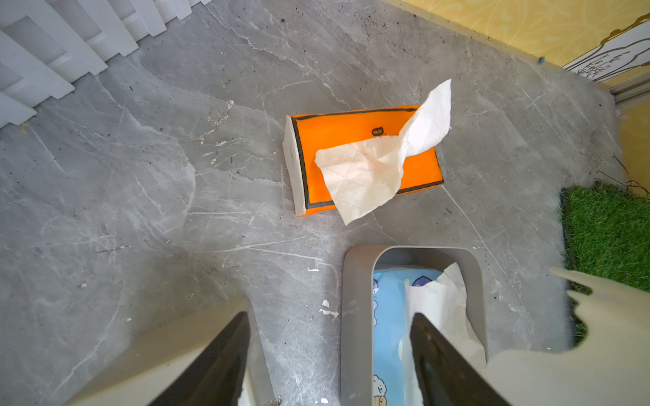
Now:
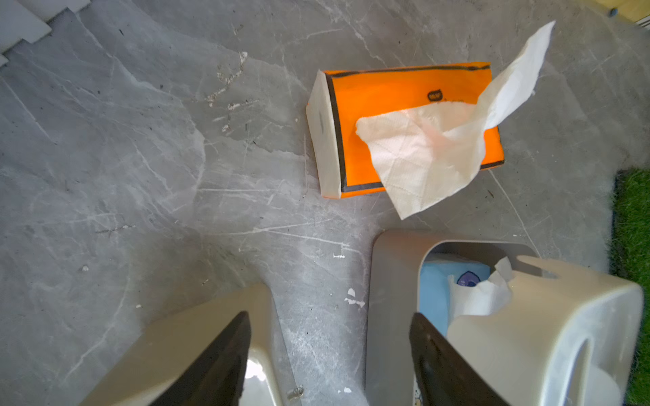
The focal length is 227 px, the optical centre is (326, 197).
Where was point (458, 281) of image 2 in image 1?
[413, 284]
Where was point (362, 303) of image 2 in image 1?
[335, 314]
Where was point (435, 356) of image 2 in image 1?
on the gripper
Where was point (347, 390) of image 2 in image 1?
[324, 400]
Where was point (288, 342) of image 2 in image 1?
[267, 352]
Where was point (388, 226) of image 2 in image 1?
[357, 242]
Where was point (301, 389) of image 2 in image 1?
[279, 400]
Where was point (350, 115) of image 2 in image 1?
[310, 148]
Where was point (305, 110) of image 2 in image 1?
[282, 145]
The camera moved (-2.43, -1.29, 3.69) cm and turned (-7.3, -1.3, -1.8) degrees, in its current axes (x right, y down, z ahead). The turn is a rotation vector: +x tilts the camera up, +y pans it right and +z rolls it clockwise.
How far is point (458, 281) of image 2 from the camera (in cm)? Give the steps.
In image 1: (413, 284)
Lens distortion: small
Without the rotation = (413, 284) rotated by (7.3, 1.3, 1.8) degrees = (413, 255)
Shift in x = 413 − 458 = -45 px
Pixels from centre = 413 − 326 = 87 px
Depth = (focal length × move right − pixels from centre × move ahead) ÷ shift = (227 × (-2.43) − 87 × 3.69) ÷ (-45) = (-551.61 − 321.03) ÷ (-45) = -872.64 ÷ (-45) = 19.4 cm
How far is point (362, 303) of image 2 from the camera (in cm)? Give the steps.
In image 1: (335, 314)
Lens distortion: small, but non-square pixels can throw off triangulation
Estimated depth ≈ 24.4 cm
